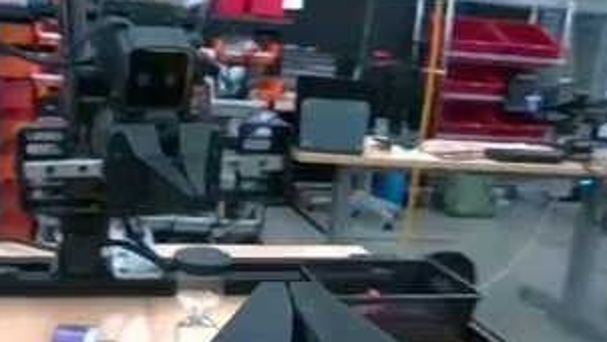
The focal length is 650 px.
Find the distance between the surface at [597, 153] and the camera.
2896 mm
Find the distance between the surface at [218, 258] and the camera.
514 mm
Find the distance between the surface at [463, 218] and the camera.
4912 mm
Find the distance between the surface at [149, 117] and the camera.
420 mm
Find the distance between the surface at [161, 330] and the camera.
588 mm
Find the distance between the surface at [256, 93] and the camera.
2310 mm
